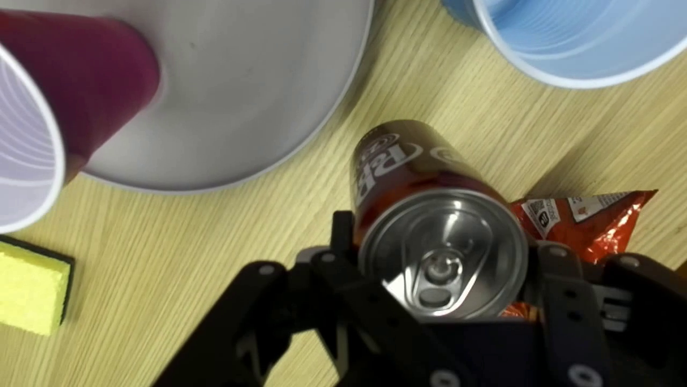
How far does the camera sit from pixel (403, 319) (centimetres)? About 9.0 centimetres.
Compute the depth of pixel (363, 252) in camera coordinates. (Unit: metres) It's roughly 0.127 metres from the lens.
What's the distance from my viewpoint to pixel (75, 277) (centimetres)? It's 32.1 centimetres away.
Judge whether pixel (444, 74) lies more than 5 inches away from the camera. yes
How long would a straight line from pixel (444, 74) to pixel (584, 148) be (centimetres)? About 11.5 centimetres apart.
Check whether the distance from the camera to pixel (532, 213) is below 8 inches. no
